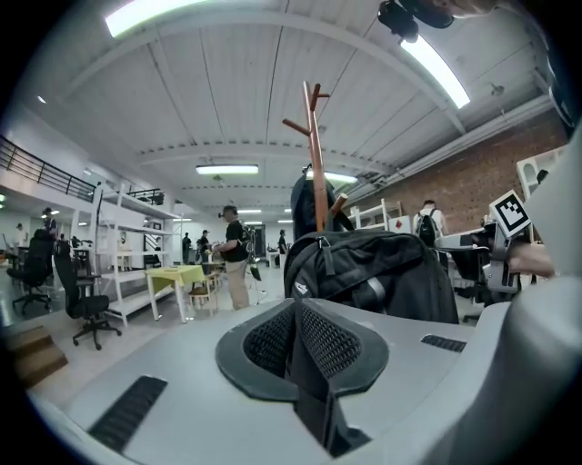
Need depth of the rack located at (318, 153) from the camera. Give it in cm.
Around 35 cm

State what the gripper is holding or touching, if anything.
A black strap, apparently attached to the bag.

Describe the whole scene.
A fisheye view looks out over a large indoor workspace with a white ribbed ceiling, bright strip lights and a brick wall on the right. A black bag sits close to the camera, with a wooden coat stand rising behind it. Farther back there are office chairs, white shelves, a table with a yellow-green top and several people standing around.

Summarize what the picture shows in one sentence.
A wide-angle gripper camera faces a black bag and a wooden coat stand in a bright open workspace with people, shelves and office chairs in the background.

